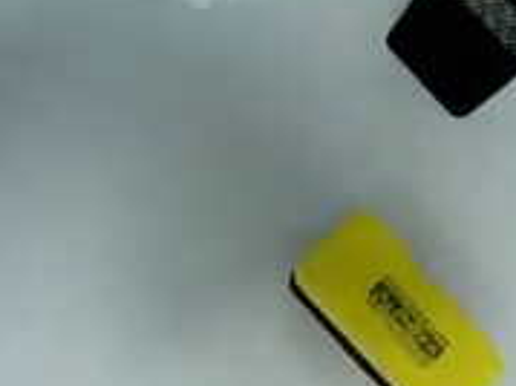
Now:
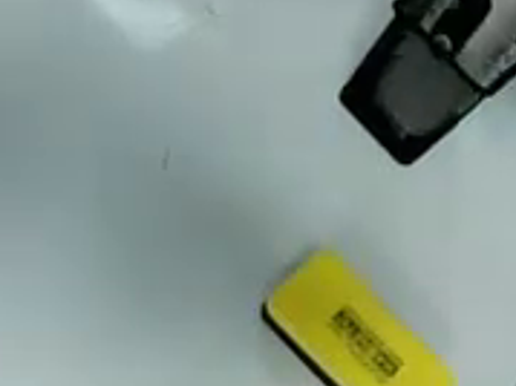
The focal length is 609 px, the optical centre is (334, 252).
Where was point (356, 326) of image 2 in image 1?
[396, 301]
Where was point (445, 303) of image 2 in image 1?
[499, 276]
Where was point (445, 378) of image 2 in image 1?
[493, 361]
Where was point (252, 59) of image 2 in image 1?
[291, 2]
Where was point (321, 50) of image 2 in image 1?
out of view
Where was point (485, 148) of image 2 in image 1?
out of view
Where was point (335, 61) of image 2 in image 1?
out of view
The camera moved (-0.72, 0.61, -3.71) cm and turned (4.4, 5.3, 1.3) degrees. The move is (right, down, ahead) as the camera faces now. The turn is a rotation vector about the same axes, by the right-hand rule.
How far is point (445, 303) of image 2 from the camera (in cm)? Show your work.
Match in image 1: (499, 276)
Lens distortion: small
With the camera's turn undone = (499, 276) rotated by (-4.4, -5.3, -1.3) degrees = (442, 319)
Disparity in y = 319 − 303 = 16 px
Pixels from centre = 319 − 252 = 67 px
Depth = (focal length × move down − pixels from centre × move ahead) ÷ disparity = (609 × 0.61 − 67 × (-3.71)) ÷ 16 = (371.49 − (-248.57)) ÷ 16 = 620.06 ÷ 16 = 38.8 cm
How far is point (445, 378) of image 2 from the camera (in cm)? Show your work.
Match in image 1: (493, 361)
Lens distortion: too large to triangulate
Depth ≈ 33.4 cm
